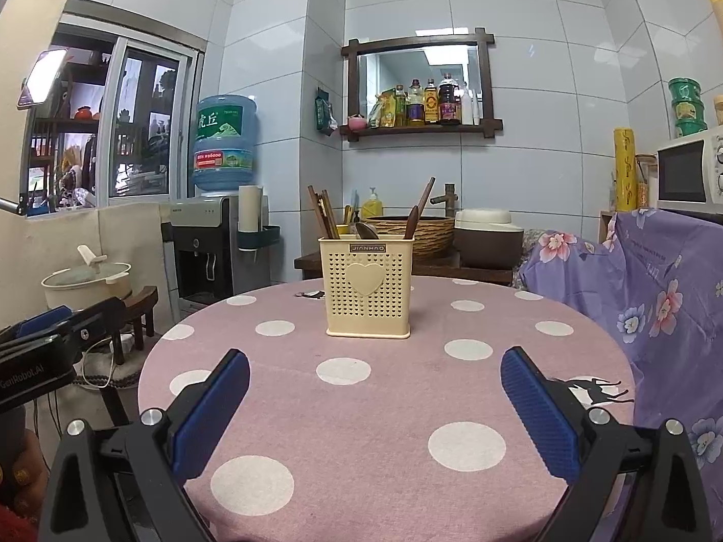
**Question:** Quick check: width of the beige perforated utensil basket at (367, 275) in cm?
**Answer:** 13.0 centimeters

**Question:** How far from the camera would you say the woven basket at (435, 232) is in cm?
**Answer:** 108.1 centimeters

